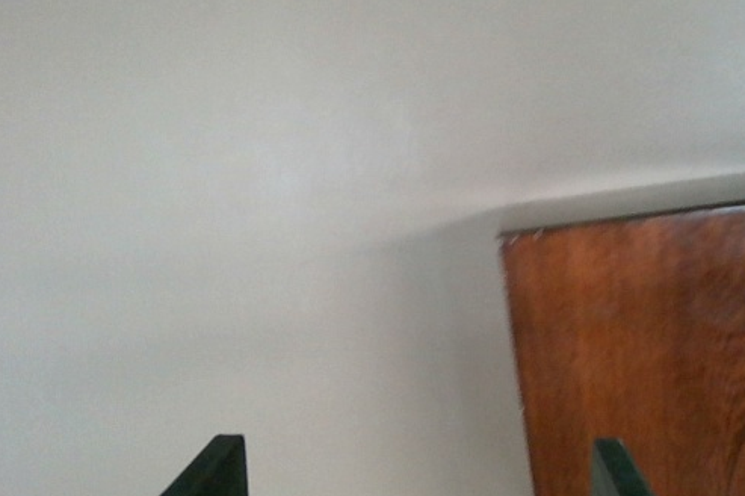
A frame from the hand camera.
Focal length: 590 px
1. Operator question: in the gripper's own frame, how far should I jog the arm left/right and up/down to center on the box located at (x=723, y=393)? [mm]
176 millimeters to the right; 46 millimeters down.
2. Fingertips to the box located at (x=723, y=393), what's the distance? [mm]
~265 millimeters.
